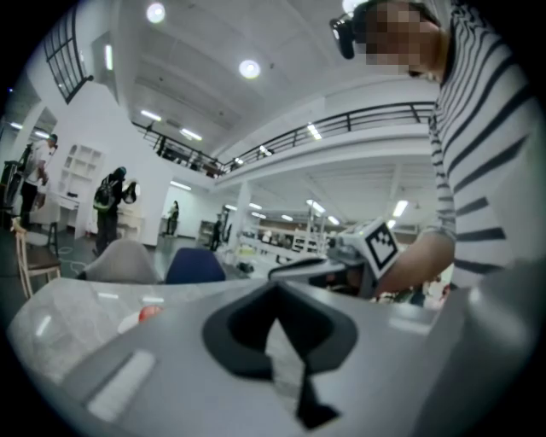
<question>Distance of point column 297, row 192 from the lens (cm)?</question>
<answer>I'd say 426 centimetres.</answer>
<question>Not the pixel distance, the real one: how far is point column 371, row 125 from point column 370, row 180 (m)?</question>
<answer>About 1.22 metres apart.</answer>
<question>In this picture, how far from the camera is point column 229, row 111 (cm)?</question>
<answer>449 centimetres from the camera.</answer>
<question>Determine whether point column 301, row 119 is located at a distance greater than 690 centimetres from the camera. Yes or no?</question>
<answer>No</answer>
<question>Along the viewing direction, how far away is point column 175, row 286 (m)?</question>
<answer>Maybe 0.43 metres.</answer>
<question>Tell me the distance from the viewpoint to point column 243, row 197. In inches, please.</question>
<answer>Maybe 133 inches.</answer>
